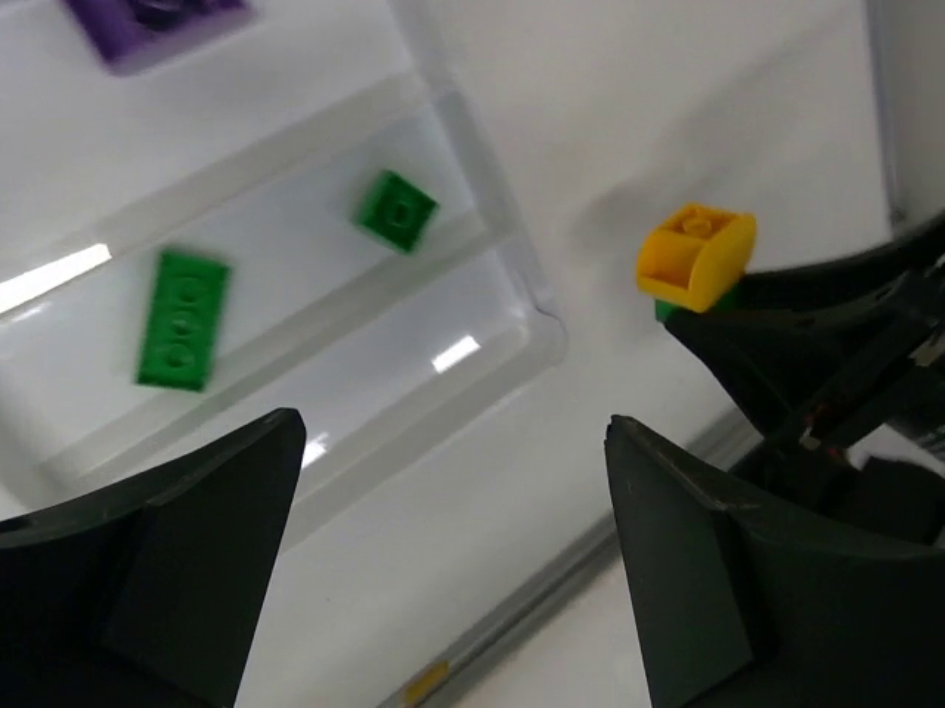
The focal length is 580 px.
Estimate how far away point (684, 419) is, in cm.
47.0
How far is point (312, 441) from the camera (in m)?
0.326
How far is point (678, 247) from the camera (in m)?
0.282
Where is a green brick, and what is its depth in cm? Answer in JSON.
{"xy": [192, 280], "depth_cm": 26.9}
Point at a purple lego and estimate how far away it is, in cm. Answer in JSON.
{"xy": [136, 33], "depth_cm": 21.2}
